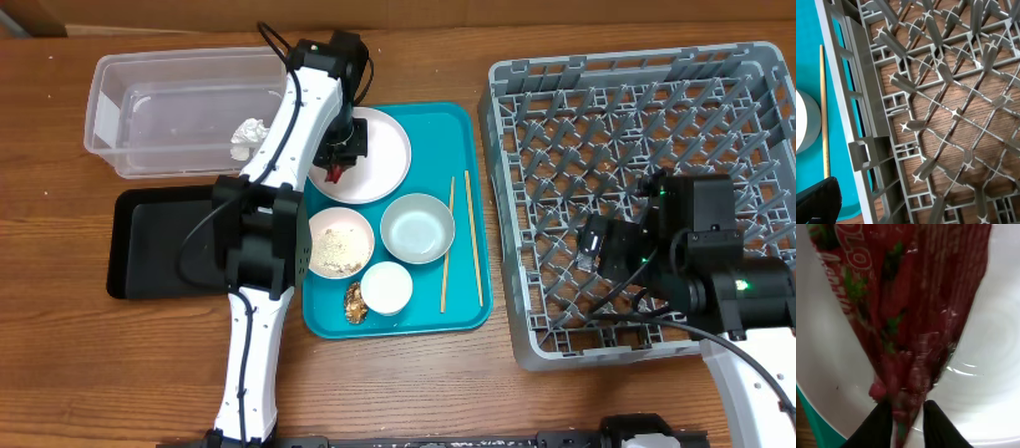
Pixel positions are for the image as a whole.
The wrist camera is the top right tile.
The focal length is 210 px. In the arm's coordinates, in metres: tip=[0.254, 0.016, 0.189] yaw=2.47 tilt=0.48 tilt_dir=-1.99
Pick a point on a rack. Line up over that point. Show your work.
Rack: pixel (991, 114)
Going straight down, the gripper lands at: (956, 143)
Offset right in the picture: about 0.047 m
Offset up in the picture: about 0.040 m
Picture right, in the arm's axes = (cos(yaw), sin(yaw)) = (cos(2.47), sin(2.47)) = (-0.783, 0.622)
Picture up, in the arm's axes = (-sin(yaw), cos(yaw)) = (-0.622, -0.783)
Move = offset right * picture right + offset up * picture up = 0.047 * (-0.783, 0.622) + 0.040 * (-0.622, -0.783) = (-0.062, -0.002) m
Target = tip + move = (0.254, 0.016) + (-0.062, -0.002) = (0.192, 0.014) m
Length of the move = sqrt((-0.062)^2 + (-0.002)^2) = 0.062 m
Lined up before moving (within 0.02 m)? 0.062 >= 0.02, so no
